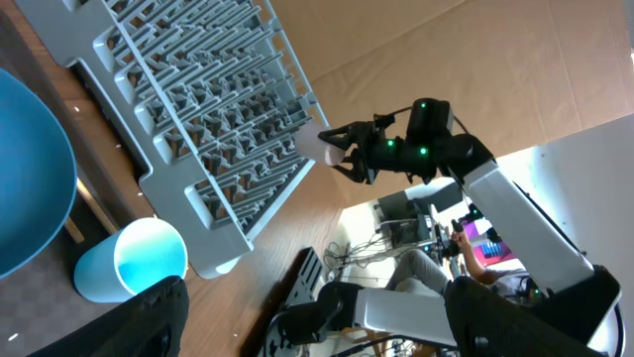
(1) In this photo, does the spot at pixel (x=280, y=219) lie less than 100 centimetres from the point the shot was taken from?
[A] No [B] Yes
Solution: B
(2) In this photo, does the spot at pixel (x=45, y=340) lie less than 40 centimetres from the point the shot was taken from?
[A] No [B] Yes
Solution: B
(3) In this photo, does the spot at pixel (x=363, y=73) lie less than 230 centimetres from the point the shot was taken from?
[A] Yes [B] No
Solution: A
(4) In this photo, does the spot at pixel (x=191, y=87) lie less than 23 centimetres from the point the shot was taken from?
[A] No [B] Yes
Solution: A
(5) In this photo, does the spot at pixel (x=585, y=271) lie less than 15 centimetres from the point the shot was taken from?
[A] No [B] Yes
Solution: A
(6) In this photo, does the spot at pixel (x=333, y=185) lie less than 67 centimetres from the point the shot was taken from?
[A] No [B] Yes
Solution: A
